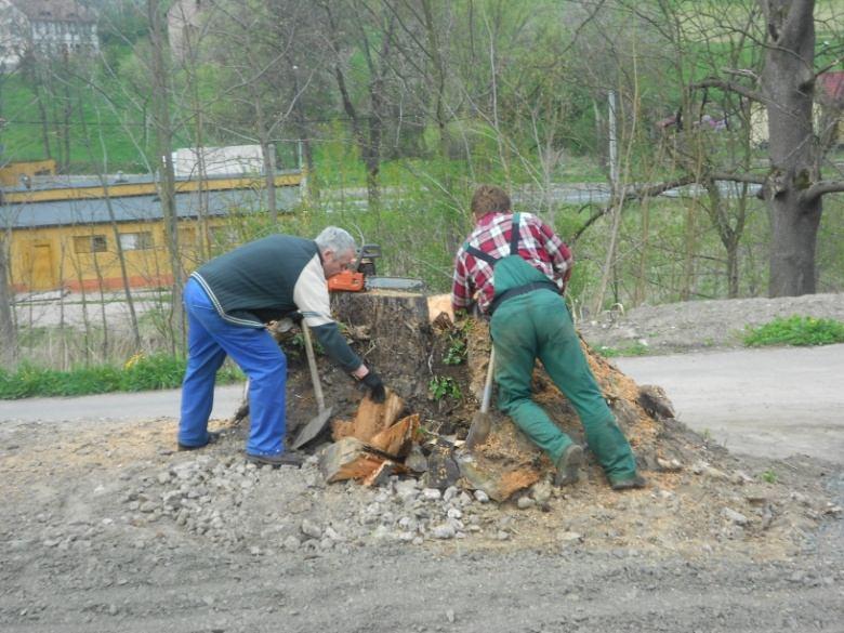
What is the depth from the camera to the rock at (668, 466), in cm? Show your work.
Edges: (657, 464), (683, 466)
Real span across the line of sight: about 16.0 cm
Span in pixels = sqrt((683 - 657)^2 + (466 - 464)^2) = 26 px
Focal length: about 920 px
Depth = focal length * real span / span in pixels = 920 * 16.0 / 26 = 566.2 cm
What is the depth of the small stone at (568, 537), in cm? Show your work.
Edges: (557, 537), (582, 537)
Real span across the line of sight: about 13.7 cm
Span in pixels = 582 - 557 = 25 px
Depth = focal length * real span / span in pixels = 920 * 13.7 / 25 = 504.2 cm
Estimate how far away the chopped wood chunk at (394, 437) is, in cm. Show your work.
Edges: (371, 448), (419, 415)
Real span across the line of sight: about 35.6 cm
Span in pixels = sqrt((419 - 371)^2 + (448 - 415)^2) = 58 px
Depth = focal length * real span / span in pixels = 920 * 35.6 / 58 = 564.7 cm
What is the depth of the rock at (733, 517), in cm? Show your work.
Edges: (722, 510), (747, 523)
Real span across the line of sight: about 16.1 cm
Span in pixels = sqrt((747 - 722)^2 + (523 - 510)^2) = 28 px
Depth = focal length * real span / span in pixels = 920 * 16.1 / 28 = 529.0 cm
